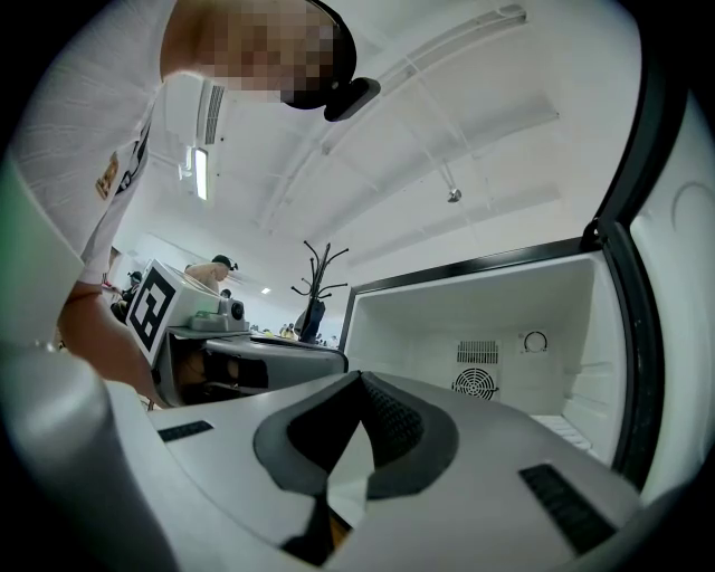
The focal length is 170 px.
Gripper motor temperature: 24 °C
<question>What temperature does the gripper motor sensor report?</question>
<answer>24 °C</answer>
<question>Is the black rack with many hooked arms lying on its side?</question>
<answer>No, it is standing upright.</answer>
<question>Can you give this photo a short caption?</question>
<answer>Gripper beside an open, empty white compartment</answer>
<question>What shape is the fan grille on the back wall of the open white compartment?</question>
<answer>Round</answer>
<question>Find the distance between point (310, 191) and the camera. Round it.</question>
<answer>~2.7 m</answer>
